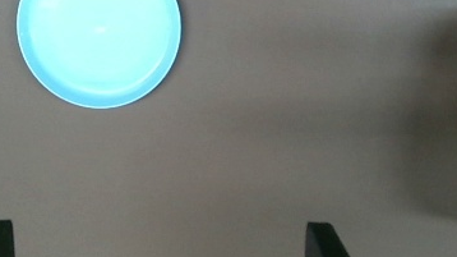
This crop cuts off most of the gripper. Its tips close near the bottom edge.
The left-right offset of the light blue plate at <100, 15> with respect to the end effector is 3.7 in to the left.
In the gripper's forward direction, the gap from the tips to the light blue plate at <100, 15> measures 16.2 in.
From the hand camera's perspective, the light blue plate at <100, 15> is offset from the gripper centerline by 3.2 in up.
